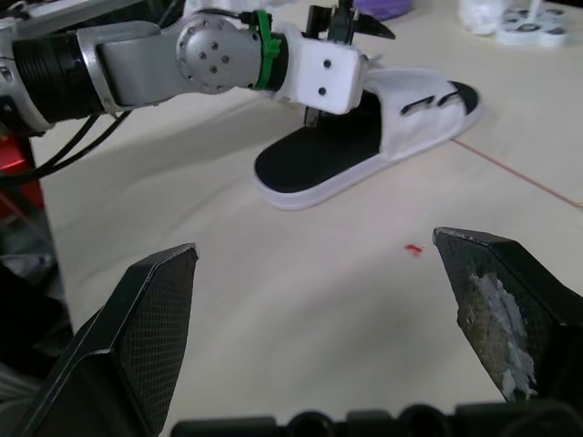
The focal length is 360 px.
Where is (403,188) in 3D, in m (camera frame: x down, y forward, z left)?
(-0.028, 0.302, -0.093)

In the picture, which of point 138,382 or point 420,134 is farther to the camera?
point 420,134

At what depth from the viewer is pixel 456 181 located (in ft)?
0.986

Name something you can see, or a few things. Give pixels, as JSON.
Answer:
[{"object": "sandal", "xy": [364, 147]}]

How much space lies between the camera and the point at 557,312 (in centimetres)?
5.9

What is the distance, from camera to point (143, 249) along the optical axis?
0.300m

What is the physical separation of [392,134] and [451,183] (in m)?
0.067

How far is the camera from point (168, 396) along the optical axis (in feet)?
0.251

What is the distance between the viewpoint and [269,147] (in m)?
0.345

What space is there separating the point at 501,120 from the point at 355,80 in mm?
183

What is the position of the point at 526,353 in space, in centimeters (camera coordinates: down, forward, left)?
(2.5, 6.4, -4.3)

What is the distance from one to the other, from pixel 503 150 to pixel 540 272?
0.977ft

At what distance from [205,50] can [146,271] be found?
0.713 feet

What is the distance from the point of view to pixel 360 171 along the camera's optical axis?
0.314 m

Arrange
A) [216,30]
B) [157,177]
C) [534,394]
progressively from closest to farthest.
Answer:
1. [534,394]
2. [216,30]
3. [157,177]

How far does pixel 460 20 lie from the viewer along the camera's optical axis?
1.600ft

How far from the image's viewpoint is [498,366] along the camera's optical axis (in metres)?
0.073

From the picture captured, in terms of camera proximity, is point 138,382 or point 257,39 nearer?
point 138,382
